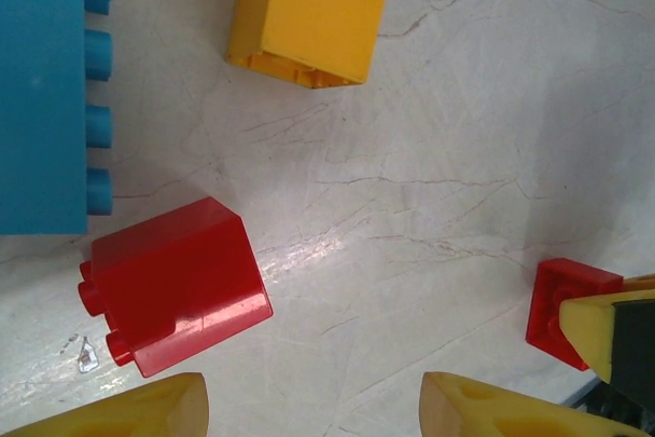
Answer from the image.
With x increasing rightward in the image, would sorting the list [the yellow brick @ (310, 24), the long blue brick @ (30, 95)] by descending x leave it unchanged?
yes
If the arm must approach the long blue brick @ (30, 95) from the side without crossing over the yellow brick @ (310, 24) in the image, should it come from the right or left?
left
